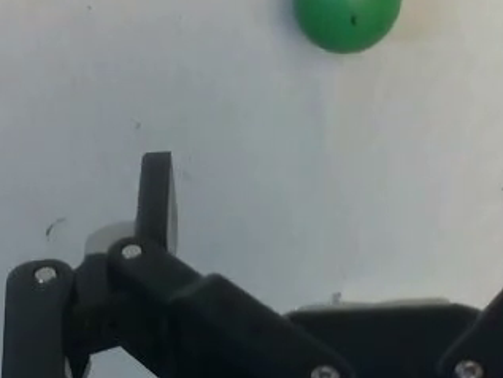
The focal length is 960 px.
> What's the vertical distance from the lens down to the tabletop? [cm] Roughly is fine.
About 39 cm
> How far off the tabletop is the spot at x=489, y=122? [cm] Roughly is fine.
About 0 cm
